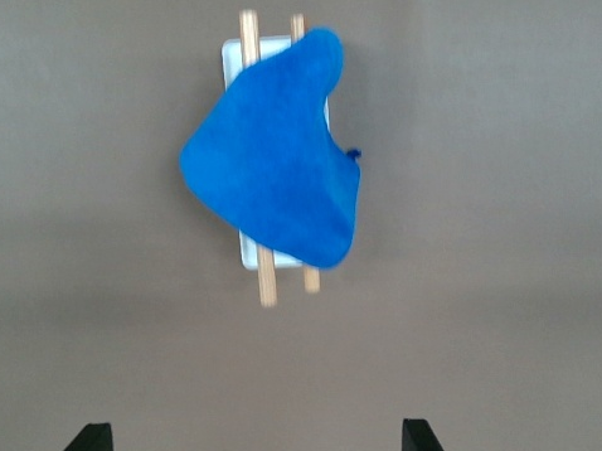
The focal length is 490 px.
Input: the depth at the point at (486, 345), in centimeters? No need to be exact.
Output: 58 centimeters
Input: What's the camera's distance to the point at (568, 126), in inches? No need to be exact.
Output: 21 inches
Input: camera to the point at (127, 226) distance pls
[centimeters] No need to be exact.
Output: 54 centimeters
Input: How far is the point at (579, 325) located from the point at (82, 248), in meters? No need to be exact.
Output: 0.58 meters
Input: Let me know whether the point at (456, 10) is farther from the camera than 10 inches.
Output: yes
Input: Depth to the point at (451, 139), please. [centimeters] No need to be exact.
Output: 53 centimeters
